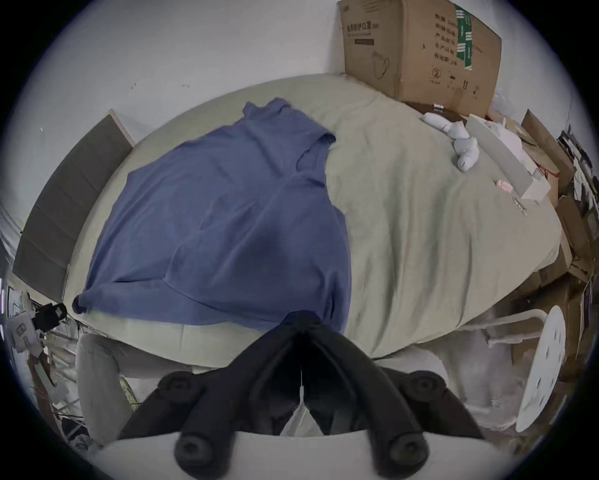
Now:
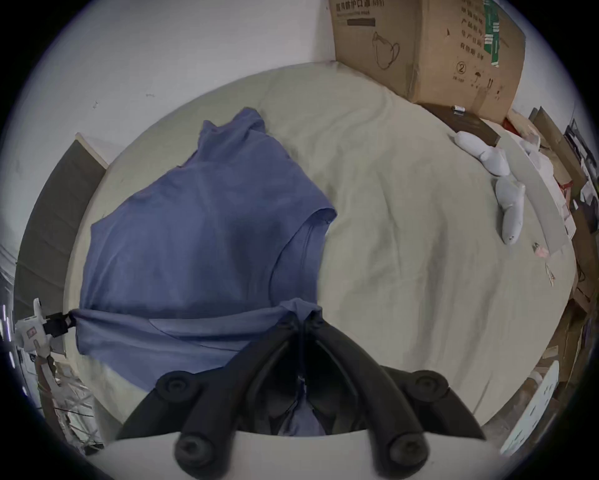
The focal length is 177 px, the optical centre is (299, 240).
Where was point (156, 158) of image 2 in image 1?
[199, 127]
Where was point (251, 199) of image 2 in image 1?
[285, 135]
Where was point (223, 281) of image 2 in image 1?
[264, 168]
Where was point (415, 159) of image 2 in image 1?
[388, 125]
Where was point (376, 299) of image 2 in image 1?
[359, 172]
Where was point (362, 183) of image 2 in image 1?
[351, 132]
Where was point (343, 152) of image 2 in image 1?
[341, 120]
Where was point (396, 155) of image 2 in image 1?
[376, 122]
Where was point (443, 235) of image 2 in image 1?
[404, 154]
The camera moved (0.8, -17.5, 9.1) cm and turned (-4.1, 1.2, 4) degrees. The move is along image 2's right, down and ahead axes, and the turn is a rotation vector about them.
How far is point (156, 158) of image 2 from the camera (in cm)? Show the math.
Match in image 1: (199, 127)
Lens distortion: too large to triangulate
Depth ≈ 34.5 cm
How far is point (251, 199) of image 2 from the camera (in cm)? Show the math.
Match in image 1: (285, 135)
Lens distortion: too large to triangulate
Depth ≈ 20.0 cm
